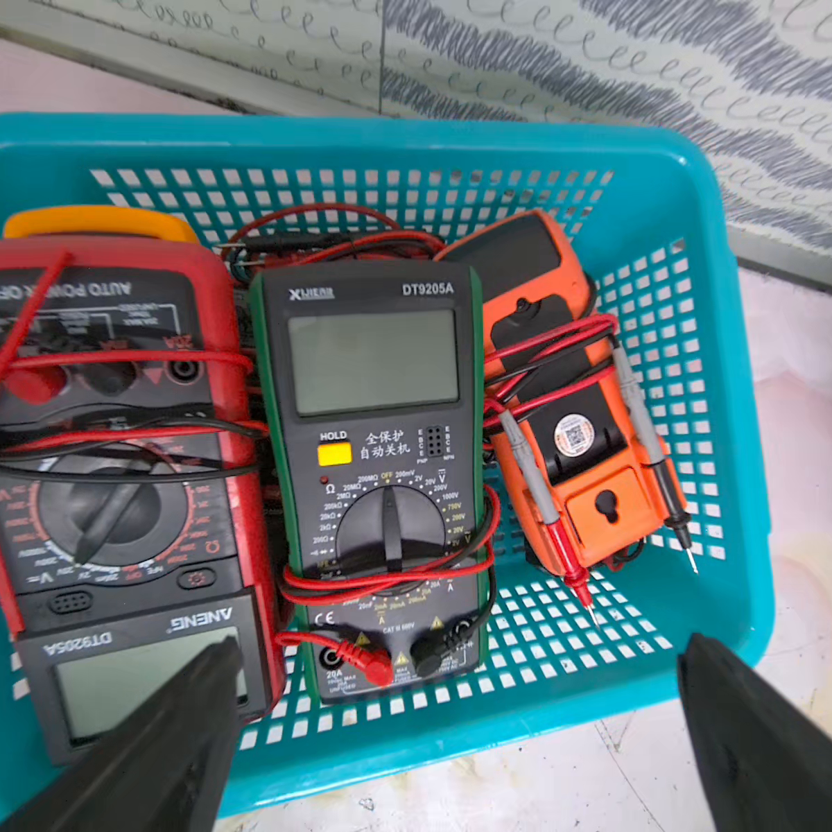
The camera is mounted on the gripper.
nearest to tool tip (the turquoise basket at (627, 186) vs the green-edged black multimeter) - The green-edged black multimeter
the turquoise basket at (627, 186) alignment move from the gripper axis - 91 mm to the right, 73 mm up
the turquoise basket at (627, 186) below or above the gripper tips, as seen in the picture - Above
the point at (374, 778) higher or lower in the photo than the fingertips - Lower
